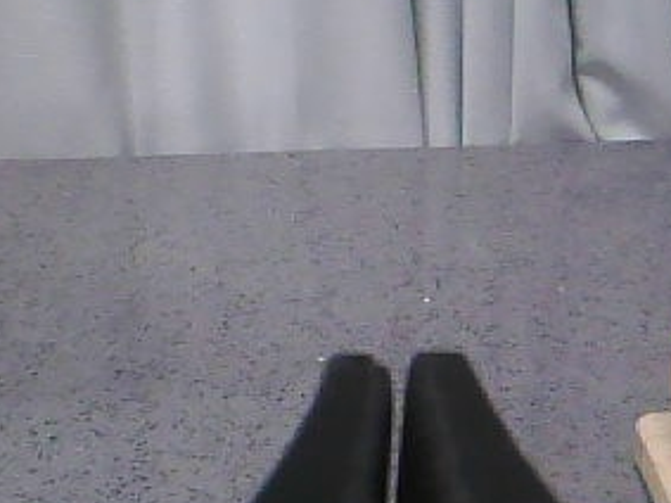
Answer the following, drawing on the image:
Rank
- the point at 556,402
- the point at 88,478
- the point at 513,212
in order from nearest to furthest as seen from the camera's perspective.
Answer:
the point at 88,478 → the point at 556,402 → the point at 513,212

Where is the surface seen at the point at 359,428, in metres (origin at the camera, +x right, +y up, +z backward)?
(0.002, -0.014, -0.099)

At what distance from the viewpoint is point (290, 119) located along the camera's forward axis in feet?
2.60

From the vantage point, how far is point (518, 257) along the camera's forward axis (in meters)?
0.66

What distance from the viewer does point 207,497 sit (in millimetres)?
482

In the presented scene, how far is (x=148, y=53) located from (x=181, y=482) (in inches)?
14.14

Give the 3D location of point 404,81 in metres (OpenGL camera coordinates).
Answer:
(0.046, 0.114, -0.781)

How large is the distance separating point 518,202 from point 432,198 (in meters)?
0.05

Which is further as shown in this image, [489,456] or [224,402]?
[224,402]

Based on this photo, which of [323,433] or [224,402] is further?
[224,402]

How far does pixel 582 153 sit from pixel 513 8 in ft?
0.36

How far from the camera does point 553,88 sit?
77.7 cm

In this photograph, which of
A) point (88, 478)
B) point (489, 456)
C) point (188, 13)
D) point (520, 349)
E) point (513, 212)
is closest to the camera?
point (489, 456)

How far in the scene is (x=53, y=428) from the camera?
526mm

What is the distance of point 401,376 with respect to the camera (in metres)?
0.55

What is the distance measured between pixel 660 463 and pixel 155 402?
0.22 m

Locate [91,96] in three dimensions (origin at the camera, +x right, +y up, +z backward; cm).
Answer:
(-16.0, 10.2, -77.1)

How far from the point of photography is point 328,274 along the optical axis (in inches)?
25.22

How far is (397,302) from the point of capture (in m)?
0.61

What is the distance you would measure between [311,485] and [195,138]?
0.72m

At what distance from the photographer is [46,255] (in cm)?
66.8

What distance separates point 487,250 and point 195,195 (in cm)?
19.1

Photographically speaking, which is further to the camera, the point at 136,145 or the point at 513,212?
the point at 136,145
